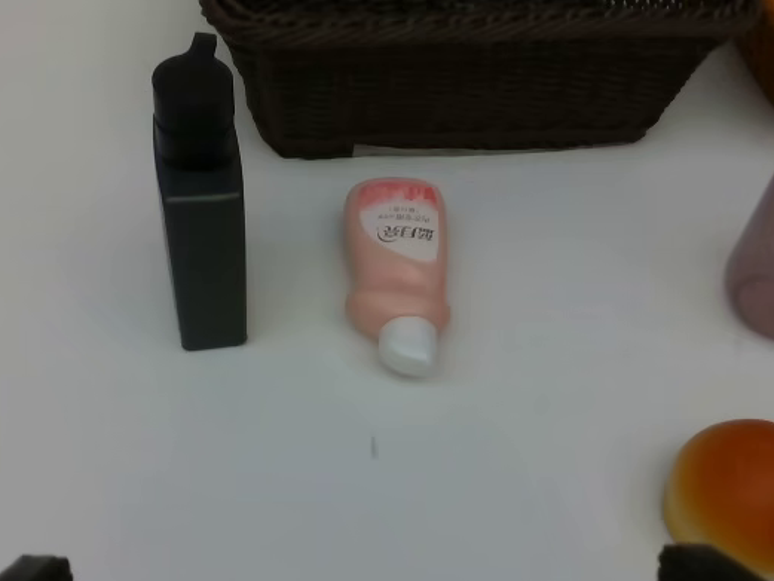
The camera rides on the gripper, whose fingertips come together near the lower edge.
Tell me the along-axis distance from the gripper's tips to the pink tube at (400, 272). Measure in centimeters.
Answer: About 32 cm.
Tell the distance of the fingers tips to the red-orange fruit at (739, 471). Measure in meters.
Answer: About 0.29 m.
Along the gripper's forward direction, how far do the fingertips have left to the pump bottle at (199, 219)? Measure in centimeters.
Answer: About 27 cm.
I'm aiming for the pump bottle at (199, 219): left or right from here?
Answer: Left.
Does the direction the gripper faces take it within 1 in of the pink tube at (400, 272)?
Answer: No.
